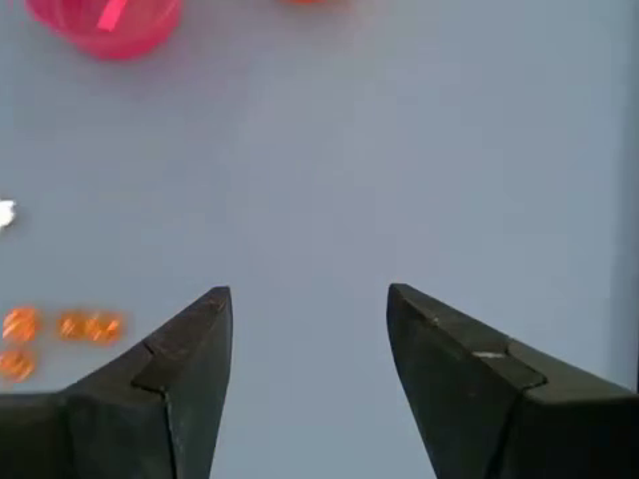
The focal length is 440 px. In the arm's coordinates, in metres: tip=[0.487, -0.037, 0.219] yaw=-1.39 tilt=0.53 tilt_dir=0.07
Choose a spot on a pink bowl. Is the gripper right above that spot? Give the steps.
Pink bowl: pixel (145, 25)
Going straight down, the gripper lands at: (262, 314)
Error right in the image ~ -0.090 m
Error up in the image ~ 0.211 m
Image right, in the arm's axes = (cos(yaw), sin(yaw)) = (cos(-1.39), sin(-1.39)) = (0.180, -0.984)
Image up, in the arm's axes = (-sin(yaw), cos(yaw)) = (0.984, 0.180)
Move = error right * image right + error up * image up = -0.090 * (0.180, -0.984) + 0.211 * (0.984, 0.180) = (0.191, 0.127) m
Target = tip + move = (0.487, -0.037) + (0.191, 0.127) = (0.678, 0.090) m
Length of the move = sqrt(0.191**2 + 0.127**2) = 0.229 m
Lined up (within 0.02 m)? 0.229 >= 0.02, so no
